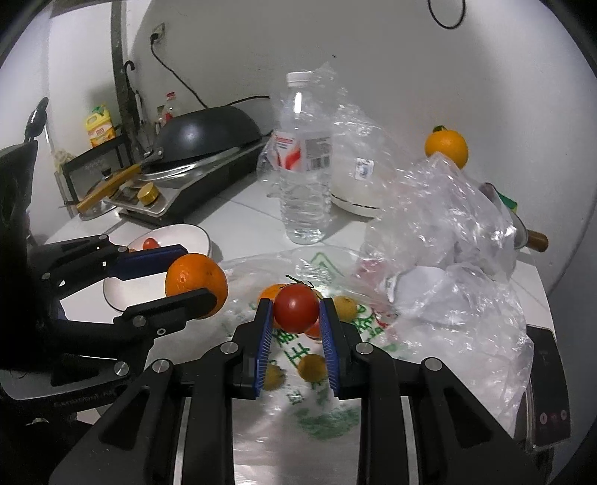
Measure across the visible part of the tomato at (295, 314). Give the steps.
Actual size ≈ 2.7 cm
Edges: (295, 333), (296, 283)
Size in pixels = √((296 − 295)² + (333 − 283)²) = 50 px
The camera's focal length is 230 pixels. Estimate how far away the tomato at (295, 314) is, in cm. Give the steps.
Distance = focal length × actual size ÷ size in pixels = 230 × 2.7 ÷ 50 = 12.4 cm
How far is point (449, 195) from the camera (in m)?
0.164
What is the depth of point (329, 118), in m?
0.242
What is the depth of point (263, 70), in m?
0.516
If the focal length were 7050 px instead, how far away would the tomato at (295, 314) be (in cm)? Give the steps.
Distance = focal length × actual size ÷ size in pixels = 7050 × 2.7 ÷ 50 = 380.7 cm
